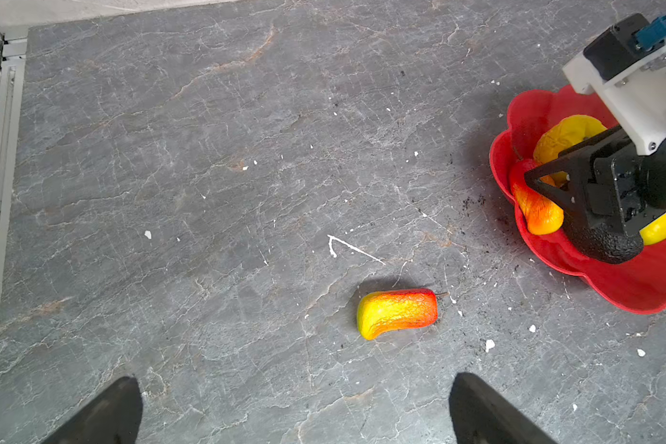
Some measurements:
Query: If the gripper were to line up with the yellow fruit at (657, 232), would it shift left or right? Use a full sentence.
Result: To bring the tool in line with the yellow fruit at (657, 232), nudge it right.
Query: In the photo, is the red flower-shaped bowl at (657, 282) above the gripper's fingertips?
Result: Yes.
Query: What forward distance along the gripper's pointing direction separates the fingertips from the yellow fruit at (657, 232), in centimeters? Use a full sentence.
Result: The approach depth from the fingertips to the yellow fruit at (657, 232) is about 21.1 cm.
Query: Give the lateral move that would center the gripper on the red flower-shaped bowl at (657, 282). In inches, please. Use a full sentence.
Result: To line the gripper up with the red flower-shaped bowl at (657, 282), it needs to move 14.4 in to the right.
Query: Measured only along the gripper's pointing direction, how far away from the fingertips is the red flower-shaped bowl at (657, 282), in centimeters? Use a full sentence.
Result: For the fingertips to be even with the red flower-shaped bowl at (657, 282), the arm must advance 19.6 cm.
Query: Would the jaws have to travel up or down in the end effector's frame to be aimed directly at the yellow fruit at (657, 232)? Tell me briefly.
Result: It's down in the gripper's frame.
